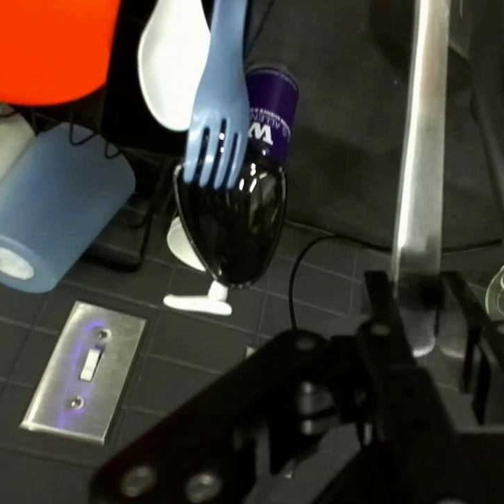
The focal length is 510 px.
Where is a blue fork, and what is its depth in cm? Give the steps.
Pixel: (218, 128)
Edges: (197, 89), (248, 97)
Span in pixels = √((248 − 197)² + (97 − 89)²) = 52 px
True span ≈ 2.4 cm
Distance from the camera = focal length × true span ÷ span in pixels = 510 × 2.4 ÷ 52 = 23.5 cm
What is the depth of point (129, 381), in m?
0.45
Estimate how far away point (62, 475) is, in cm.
40.4
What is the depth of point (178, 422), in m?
0.09
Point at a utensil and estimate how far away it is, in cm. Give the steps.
Pixel: (171, 57)
Edges: (137, 53), (204, 69)
Span in pixels = √((204 − 137)² + (69 − 53)²) = 69 px
True span ≈ 2.8 cm
Distance from the camera = focal length × true span ÷ span in pixels = 510 × 2.8 ÷ 69 = 20.7 cm
